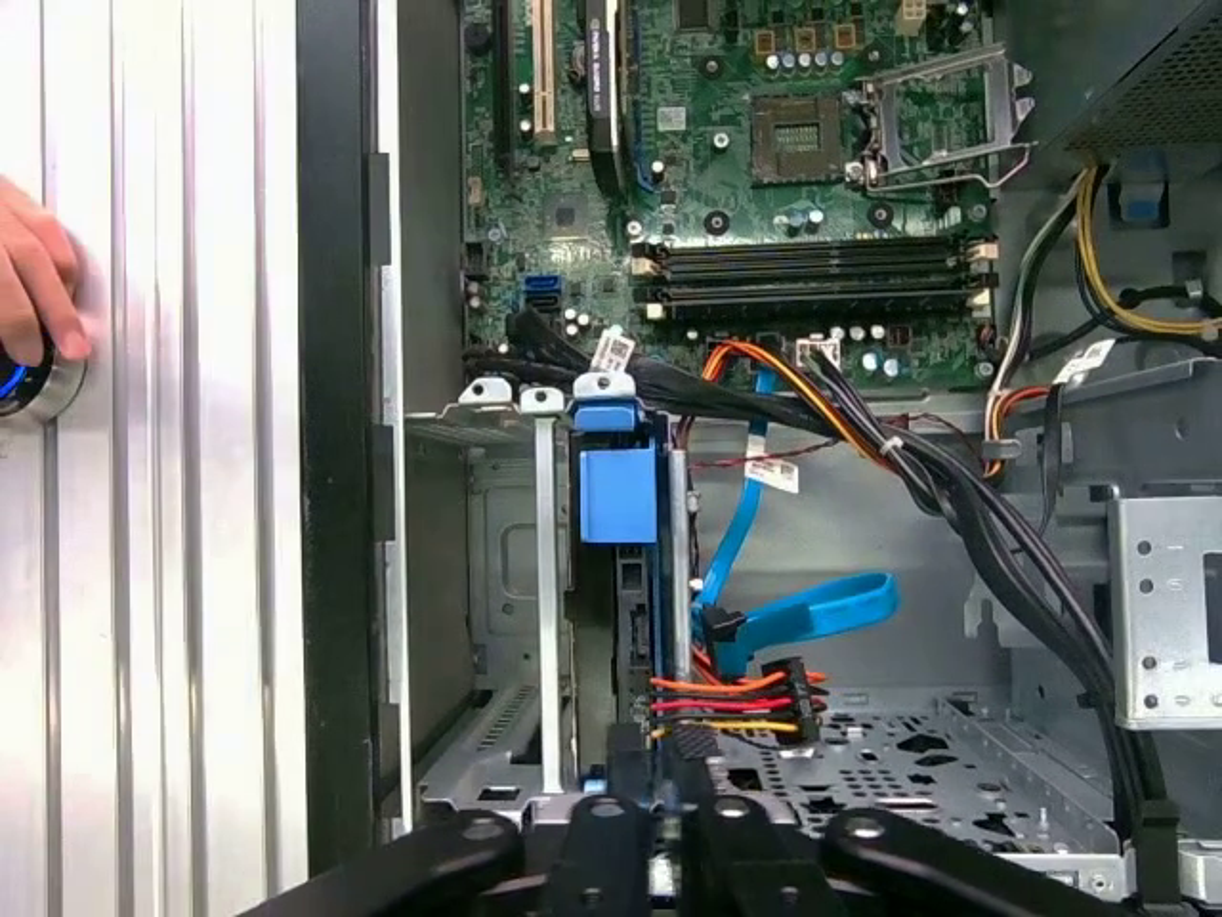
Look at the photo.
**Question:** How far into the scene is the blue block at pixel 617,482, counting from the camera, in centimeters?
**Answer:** 21.3

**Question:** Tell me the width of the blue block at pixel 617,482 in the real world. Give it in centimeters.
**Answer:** 2.1

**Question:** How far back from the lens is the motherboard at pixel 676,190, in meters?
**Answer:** 0.355

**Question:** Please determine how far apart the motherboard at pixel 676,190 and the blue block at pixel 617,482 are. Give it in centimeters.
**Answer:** 19.8

